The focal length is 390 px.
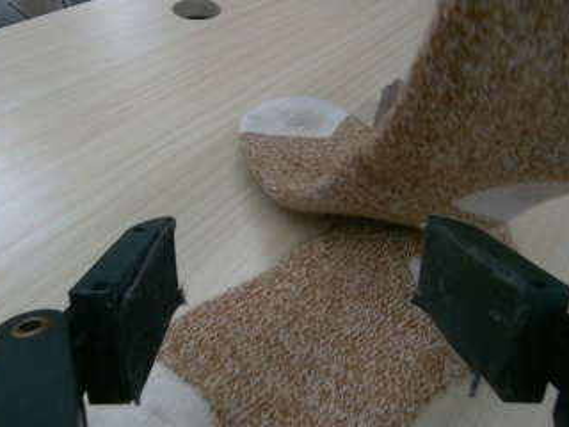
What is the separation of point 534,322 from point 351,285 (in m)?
0.123

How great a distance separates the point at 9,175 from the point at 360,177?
0.206 m

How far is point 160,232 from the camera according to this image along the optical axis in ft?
0.312

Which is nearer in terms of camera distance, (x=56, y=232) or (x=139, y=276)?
(x=139, y=276)

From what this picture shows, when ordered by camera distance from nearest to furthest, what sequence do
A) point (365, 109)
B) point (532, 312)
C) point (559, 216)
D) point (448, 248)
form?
point (532, 312) → point (448, 248) → point (559, 216) → point (365, 109)

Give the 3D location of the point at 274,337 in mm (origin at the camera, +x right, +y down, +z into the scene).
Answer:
(-5, 55, 170)

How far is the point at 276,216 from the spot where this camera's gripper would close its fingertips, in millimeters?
115

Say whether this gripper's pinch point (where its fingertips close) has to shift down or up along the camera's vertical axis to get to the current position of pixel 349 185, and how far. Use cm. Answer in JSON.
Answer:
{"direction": "up", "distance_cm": 2.0}

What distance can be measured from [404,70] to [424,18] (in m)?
0.113

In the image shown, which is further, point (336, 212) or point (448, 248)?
point (336, 212)

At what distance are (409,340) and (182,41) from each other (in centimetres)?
30.8

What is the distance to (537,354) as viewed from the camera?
0.233ft

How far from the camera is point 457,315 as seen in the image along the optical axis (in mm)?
88

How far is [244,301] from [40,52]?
28.7 centimetres

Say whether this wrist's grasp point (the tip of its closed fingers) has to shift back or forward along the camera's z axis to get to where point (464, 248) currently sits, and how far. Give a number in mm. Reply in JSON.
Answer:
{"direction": "back", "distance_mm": 28}

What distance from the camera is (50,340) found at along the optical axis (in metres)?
0.061

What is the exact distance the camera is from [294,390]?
0.158 metres

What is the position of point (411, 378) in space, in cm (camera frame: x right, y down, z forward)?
(5.3, 6.9, 16.4)

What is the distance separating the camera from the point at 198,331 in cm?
16.9

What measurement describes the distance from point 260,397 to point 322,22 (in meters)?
0.362

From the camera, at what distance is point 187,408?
0.148m

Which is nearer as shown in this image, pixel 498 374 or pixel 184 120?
pixel 498 374

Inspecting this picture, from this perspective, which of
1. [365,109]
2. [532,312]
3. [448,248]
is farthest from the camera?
[365,109]

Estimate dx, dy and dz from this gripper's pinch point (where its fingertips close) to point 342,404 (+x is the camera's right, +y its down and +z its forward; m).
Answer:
(0.018, 0.069, 0.041)

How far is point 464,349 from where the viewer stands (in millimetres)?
86

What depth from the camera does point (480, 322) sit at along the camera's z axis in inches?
3.17

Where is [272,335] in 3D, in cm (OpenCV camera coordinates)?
(-0.5, 5.4, 17.1)
